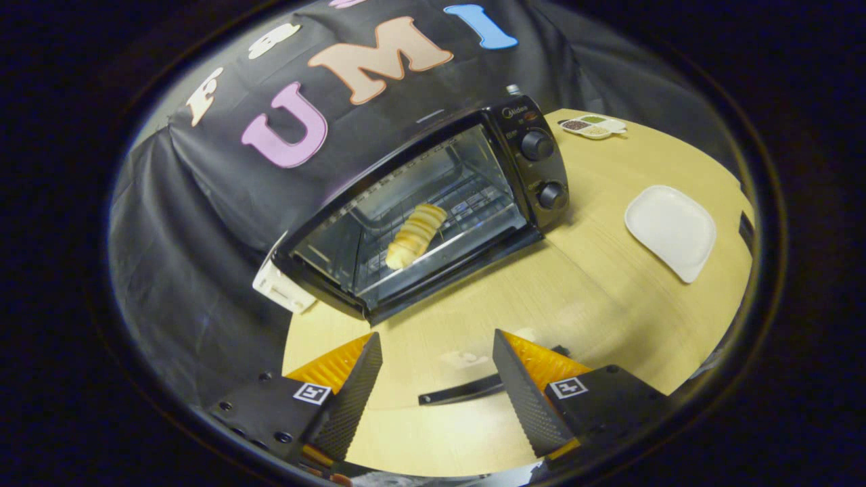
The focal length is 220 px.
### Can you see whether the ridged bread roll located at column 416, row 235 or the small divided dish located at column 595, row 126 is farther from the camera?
The small divided dish, by depth.

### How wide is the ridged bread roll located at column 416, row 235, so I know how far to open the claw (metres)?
Just about 0.041 m.

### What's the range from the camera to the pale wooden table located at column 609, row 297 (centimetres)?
The camera is 18.3 cm from the pale wooden table located at column 609, row 297.

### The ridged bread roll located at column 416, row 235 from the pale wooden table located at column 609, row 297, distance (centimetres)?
approx 23.1 cm

